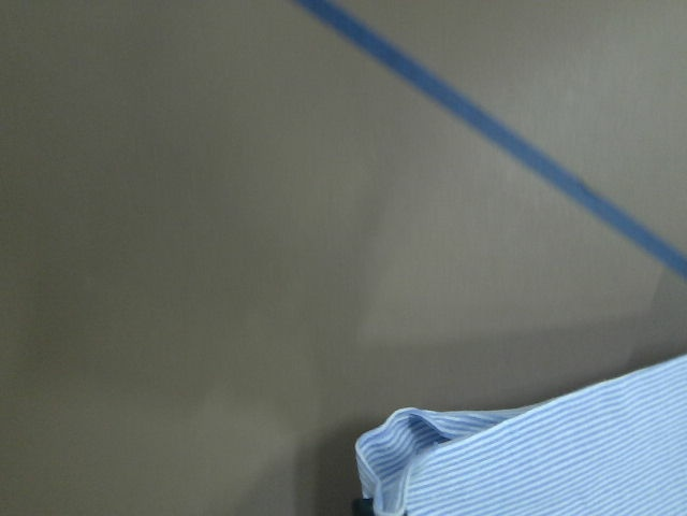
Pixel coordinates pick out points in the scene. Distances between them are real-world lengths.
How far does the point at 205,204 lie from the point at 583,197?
0.553 ft

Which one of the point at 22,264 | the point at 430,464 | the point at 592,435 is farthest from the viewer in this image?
the point at 592,435

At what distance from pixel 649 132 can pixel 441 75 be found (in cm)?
11.0

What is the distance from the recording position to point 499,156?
0.730ft

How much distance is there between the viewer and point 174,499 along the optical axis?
0.596 feet

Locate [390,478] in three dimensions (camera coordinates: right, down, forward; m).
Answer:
(0.018, 0.083, 0.190)

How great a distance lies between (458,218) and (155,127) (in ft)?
0.421

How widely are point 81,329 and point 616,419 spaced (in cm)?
22.6

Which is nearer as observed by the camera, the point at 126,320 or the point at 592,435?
the point at 126,320

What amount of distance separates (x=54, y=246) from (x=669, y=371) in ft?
0.879

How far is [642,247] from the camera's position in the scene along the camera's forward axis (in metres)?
0.236

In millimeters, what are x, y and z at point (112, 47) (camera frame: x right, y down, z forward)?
(-88, -81, 188)

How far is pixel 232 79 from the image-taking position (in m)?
0.197

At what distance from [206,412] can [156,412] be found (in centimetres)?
1.8

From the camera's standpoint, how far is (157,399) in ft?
0.603

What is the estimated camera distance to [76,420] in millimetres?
177

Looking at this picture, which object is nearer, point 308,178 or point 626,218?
point 308,178

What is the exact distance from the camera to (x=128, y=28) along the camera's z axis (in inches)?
7.48

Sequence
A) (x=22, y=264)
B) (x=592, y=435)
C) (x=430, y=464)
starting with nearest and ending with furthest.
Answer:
(x=22, y=264) < (x=430, y=464) < (x=592, y=435)

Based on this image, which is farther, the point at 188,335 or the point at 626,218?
the point at 626,218

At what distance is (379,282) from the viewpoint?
0.205 m

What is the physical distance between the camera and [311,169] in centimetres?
20.2

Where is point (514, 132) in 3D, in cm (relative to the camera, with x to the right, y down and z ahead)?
(7.7, -5.8, 22.5)
